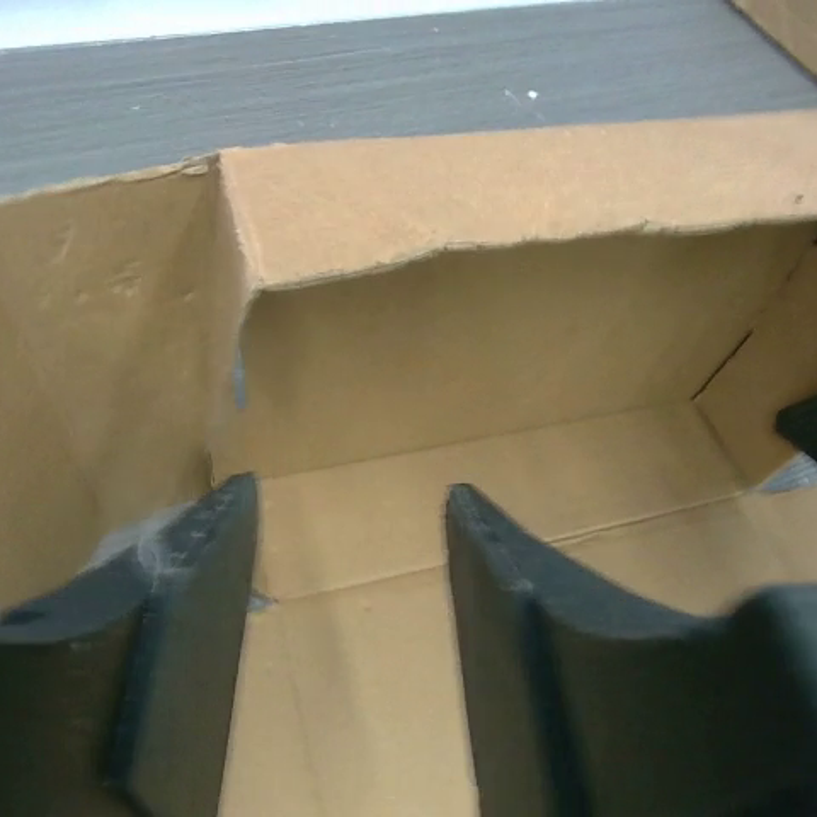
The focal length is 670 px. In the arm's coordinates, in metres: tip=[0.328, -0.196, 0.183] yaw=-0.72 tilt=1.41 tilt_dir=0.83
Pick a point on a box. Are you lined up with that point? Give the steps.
Box: pixel (564, 319)
Going straight down, the gripper lands at: (300, 640)
Error right in the image ≈ 0.100 m
Error up in the image ≈ 0.115 m
Image right, in the arm's axes = (cos(yaw), sin(yaw)) = (cos(-0.72), sin(-0.72)) = (0.752, -0.659)
Image up, in the arm's axes = (-sin(yaw), cos(yaw)) = (0.659, 0.752)
Move = error right × image right + error up × image up = 0.100 × (0.752, -0.659) + 0.115 × (0.659, 0.752) = (0.151, 0.021) m
Target = tip + move = (0.328, -0.196) + (0.151, 0.021) = (0.479, -0.175) m
Distance to move = √(0.151² + 0.021²) = 0.152 m
Lined up (within 0.02 m)? 0.152 ≥ 0.02, so no
